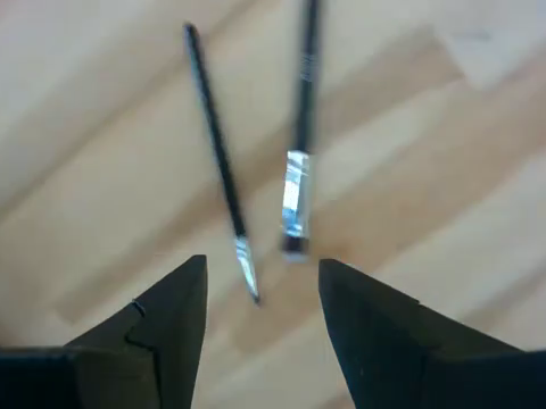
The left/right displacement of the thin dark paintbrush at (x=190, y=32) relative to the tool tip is 30 millimeters left.
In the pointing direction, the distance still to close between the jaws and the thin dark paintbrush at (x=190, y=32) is 96 millimeters.
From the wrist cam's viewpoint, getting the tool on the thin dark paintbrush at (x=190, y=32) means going up.
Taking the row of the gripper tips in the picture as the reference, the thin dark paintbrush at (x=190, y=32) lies above it.
